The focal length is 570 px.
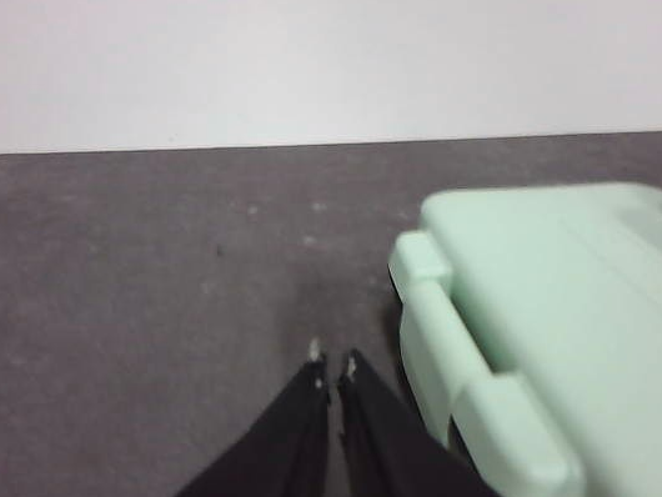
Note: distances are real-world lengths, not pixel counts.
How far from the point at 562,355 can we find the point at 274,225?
13.04 inches

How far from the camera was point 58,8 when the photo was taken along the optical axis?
0.611 meters

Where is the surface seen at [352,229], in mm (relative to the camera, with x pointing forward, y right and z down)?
(506, 20, -17)

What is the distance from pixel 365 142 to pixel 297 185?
0.168 meters

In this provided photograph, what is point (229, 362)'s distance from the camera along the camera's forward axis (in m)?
0.345

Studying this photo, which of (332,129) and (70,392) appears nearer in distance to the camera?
(70,392)

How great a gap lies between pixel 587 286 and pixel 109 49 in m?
0.580

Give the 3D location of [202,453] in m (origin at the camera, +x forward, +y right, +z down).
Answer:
(0.286, -0.063, 0.102)

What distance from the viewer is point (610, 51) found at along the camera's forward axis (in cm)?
72.2

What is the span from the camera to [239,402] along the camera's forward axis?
0.317 metres

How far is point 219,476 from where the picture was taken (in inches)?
3.06

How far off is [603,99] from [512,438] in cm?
69.2

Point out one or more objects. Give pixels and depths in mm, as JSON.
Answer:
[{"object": "flat griddle lid", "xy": [577, 310], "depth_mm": 241}]

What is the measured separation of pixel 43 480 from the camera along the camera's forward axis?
0.893ft

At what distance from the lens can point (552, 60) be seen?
2.352 feet

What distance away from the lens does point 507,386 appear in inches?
8.33

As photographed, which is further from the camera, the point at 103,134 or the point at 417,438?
the point at 103,134

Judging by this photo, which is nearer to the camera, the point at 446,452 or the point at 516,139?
the point at 446,452
